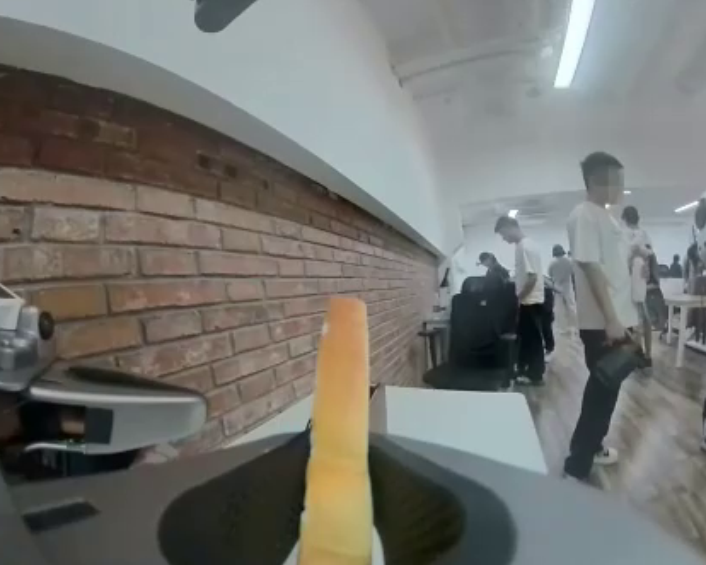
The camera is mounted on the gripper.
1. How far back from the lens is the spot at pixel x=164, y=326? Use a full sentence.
Seen from the camera, the spot at pixel x=164, y=326 lies at a depth of 39.2 centimetres.
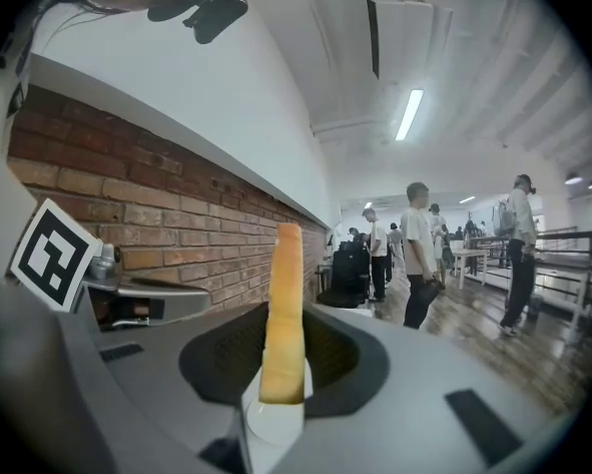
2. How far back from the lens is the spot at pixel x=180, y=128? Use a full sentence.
Seen from the camera, the spot at pixel x=180, y=128 lies at a depth of 28.4 centimetres.
